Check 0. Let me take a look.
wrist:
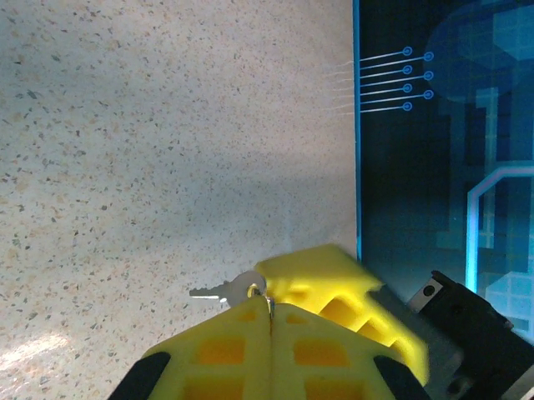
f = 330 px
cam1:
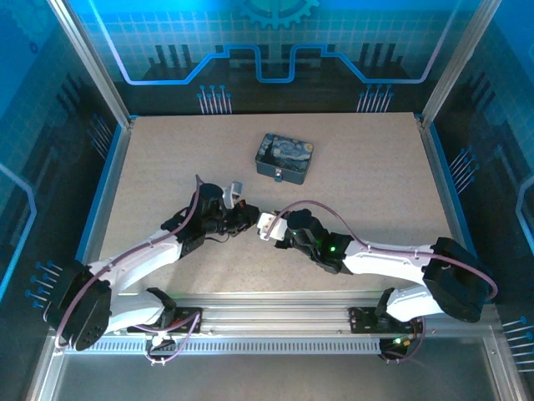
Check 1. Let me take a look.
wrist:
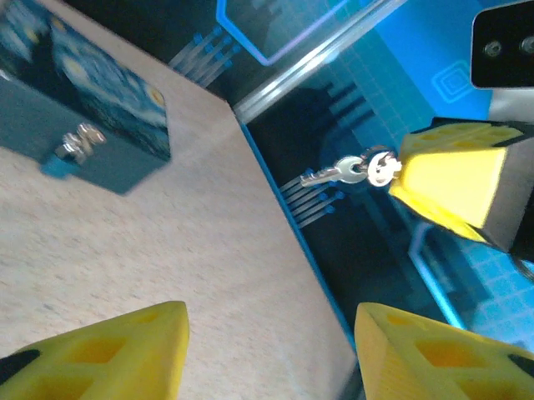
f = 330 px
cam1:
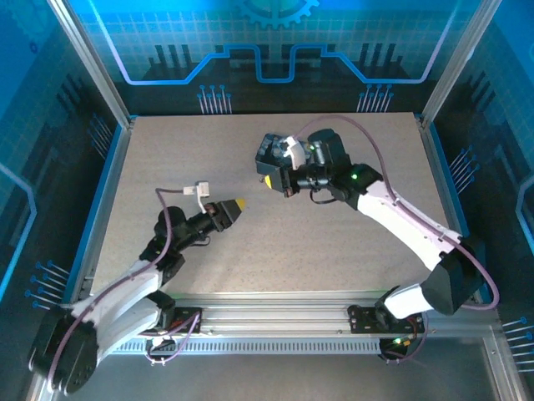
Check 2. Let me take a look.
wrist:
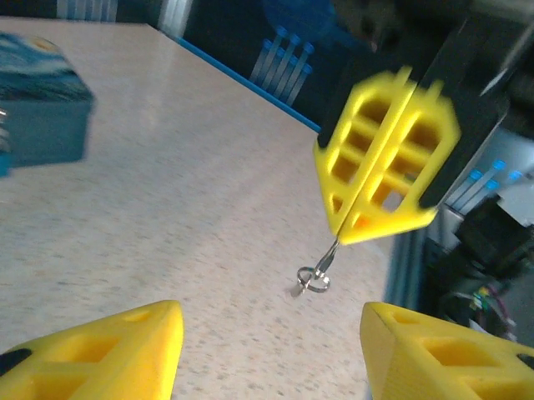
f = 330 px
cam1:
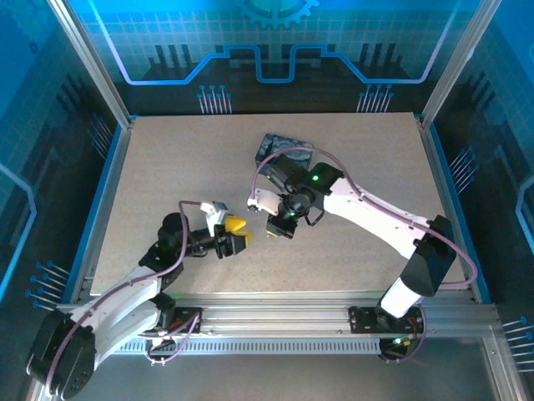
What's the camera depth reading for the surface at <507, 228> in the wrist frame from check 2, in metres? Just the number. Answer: 0.367
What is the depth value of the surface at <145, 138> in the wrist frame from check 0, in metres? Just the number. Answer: 0.234
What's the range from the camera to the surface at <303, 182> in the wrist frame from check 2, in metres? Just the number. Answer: 0.524
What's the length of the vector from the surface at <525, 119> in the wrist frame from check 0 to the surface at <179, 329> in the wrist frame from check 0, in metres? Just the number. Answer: 0.655
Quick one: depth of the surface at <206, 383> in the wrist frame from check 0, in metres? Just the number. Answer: 0.060
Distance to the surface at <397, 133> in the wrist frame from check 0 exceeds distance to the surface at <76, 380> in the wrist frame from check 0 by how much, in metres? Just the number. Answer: 0.486
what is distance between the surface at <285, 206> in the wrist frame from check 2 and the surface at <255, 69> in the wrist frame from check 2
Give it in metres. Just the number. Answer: 0.478
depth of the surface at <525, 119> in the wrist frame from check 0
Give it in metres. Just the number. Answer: 0.566
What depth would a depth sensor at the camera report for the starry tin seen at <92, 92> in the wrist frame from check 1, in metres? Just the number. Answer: 0.306
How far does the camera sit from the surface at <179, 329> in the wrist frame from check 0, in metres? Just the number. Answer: 0.266
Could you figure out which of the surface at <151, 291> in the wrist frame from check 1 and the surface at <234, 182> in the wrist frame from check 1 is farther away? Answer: surface at <234, 182> in the wrist frame from check 1
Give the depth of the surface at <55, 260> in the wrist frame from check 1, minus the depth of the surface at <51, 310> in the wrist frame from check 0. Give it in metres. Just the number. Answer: 0.088
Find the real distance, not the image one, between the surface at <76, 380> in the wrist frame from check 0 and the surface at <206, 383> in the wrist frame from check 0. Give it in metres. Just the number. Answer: 0.186
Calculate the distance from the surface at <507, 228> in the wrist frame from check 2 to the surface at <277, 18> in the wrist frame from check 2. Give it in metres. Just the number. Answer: 0.620
